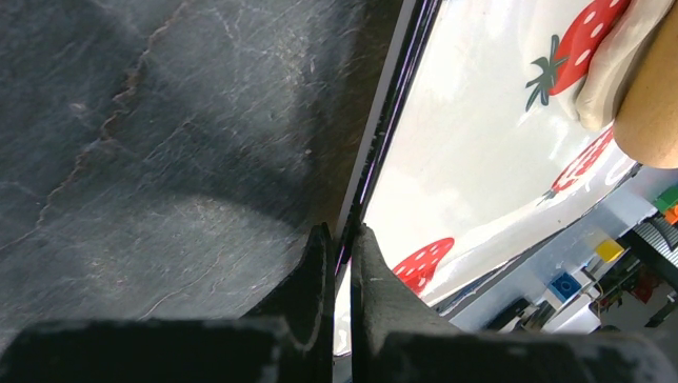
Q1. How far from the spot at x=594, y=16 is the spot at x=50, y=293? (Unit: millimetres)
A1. 183 millimetres

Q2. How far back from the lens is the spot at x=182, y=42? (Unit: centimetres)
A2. 8.0 centimetres

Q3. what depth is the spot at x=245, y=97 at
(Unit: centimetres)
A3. 9.7 centimetres

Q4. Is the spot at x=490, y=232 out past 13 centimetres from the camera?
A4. yes

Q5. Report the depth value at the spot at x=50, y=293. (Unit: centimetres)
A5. 10.7 centimetres

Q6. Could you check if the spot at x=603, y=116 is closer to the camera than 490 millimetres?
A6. yes

